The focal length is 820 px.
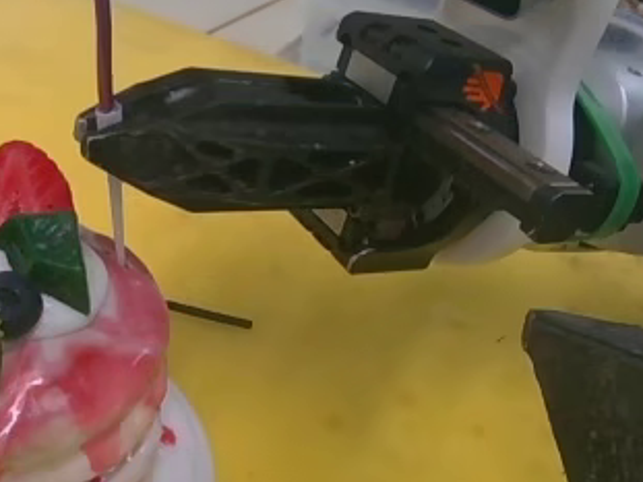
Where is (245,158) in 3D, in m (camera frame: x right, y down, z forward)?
(-0.018, -0.019, 0.183)

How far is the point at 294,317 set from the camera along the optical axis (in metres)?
0.303

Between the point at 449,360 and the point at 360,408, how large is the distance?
47 mm

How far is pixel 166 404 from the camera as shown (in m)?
0.237

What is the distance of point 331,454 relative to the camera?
0.836ft

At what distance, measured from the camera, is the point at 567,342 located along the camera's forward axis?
98 mm

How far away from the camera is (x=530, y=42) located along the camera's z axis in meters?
0.207

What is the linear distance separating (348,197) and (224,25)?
41.1 cm

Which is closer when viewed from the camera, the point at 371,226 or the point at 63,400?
the point at 63,400

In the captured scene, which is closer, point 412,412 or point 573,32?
point 573,32

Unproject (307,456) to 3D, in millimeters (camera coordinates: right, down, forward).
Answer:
(-5, 66, 251)

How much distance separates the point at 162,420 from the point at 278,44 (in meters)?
0.369

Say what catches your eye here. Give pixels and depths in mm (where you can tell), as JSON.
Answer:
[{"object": "purple thin candle", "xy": [100, 25]}, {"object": "small round pink-and-white cake", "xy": [29, 365], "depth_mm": 161}]

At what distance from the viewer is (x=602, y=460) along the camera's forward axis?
9.0cm

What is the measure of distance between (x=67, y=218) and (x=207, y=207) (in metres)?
0.033

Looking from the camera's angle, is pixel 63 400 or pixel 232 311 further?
pixel 232 311

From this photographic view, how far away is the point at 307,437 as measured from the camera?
25.8 centimetres

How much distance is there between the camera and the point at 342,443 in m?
0.259
